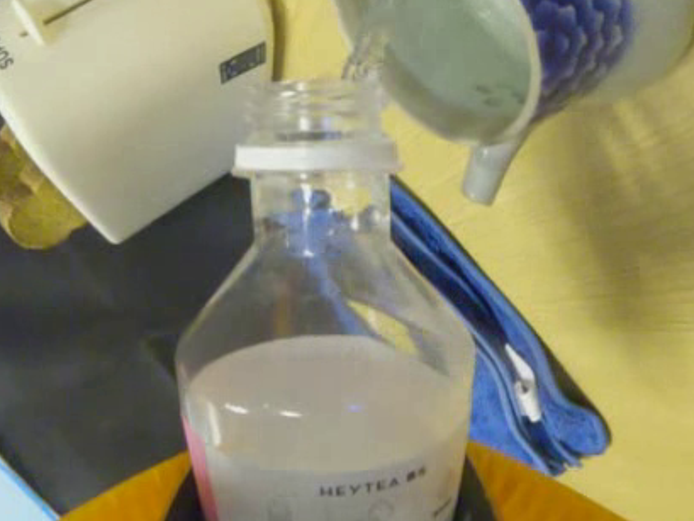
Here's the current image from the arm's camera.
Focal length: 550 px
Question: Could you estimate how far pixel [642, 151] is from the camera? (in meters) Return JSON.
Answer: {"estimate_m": 0.180}

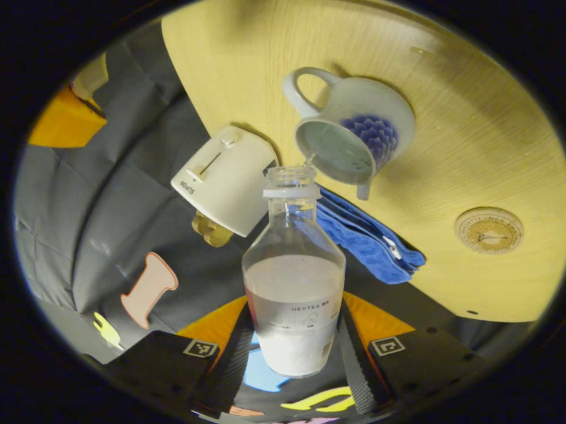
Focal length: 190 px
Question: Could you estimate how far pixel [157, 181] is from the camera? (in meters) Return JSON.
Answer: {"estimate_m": 0.400}

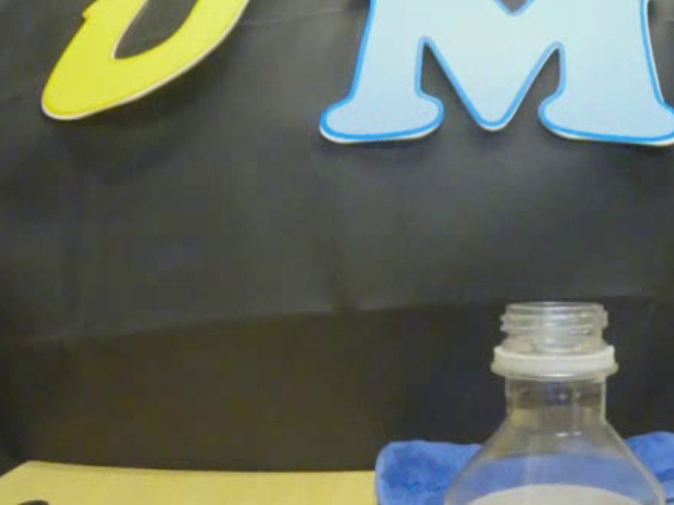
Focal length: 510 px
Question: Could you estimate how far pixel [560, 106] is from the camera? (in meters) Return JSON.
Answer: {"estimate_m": 0.502}

